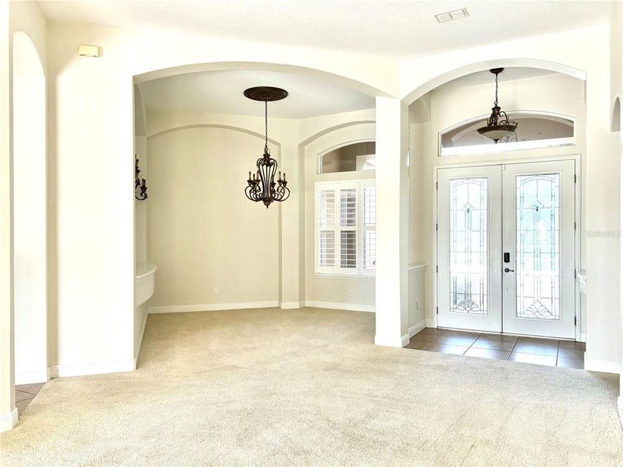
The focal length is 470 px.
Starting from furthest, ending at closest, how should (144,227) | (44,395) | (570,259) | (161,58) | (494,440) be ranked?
(144,227) → (570,259) → (161,58) → (44,395) → (494,440)

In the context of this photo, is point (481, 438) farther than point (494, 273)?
No

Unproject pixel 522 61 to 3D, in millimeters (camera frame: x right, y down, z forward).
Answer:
(1981, -1615, 4422)

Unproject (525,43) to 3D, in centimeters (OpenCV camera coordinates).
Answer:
(197, -174, 432)

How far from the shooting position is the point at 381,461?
2539 mm

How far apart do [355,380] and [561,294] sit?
3049 millimetres

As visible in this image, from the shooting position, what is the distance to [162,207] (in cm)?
704

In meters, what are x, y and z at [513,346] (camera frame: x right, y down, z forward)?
(2.20, 1.24, 5.13)

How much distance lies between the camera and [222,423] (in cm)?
303

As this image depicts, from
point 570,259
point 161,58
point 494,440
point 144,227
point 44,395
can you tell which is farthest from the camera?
point 144,227

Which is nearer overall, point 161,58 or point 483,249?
point 161,58

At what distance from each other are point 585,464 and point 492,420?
64 centimetres

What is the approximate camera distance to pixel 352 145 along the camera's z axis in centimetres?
736

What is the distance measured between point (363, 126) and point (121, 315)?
4.53m

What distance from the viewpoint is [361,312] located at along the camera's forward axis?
23.1ft

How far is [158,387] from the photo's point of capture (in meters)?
3.75

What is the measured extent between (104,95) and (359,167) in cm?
410

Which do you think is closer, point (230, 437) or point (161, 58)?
point (230, 437)

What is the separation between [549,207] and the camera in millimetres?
5543

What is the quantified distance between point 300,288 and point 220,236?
1.49m

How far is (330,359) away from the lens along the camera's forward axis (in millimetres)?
4555

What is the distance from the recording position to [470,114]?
5879 millimetres

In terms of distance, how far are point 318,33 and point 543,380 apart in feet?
11.6
